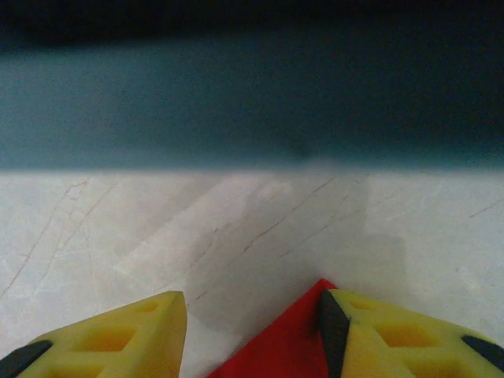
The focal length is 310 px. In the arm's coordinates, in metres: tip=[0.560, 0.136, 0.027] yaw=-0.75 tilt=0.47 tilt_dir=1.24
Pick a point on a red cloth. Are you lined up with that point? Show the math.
Red cloth: pixel (287, 350)
Spot straight below the gripper: (259, 295)
Gap right in the picture ≈ 0.009 m
Gap up in the picture ≈ -0.017 m
Picture right, in the arm's axes = (cos(yaw), sin(yaw)) = (cos(-0.75), sin(-0.75)) = (0.732, -0.682)
Picture up, in the arm's axes = (-sin(yaw), cos(yaw)) = (0.682, 0.732)
Move = gap right × picture right + gap up × picture up = 0.009 × (0.732, -0.682) + (-0.017) × (0.682, 0.732) = (-0.005, -0.019) m
Target = tip + move = (0.560, 0.136) + (-0.005, -0.019) = (0.555, 0.117) m
Distance to move = √((-0.005)² + (-0.019)²) = 0.01965 m
Lined up (within 0.02 m)? 0.01965 < 0.02, so yes
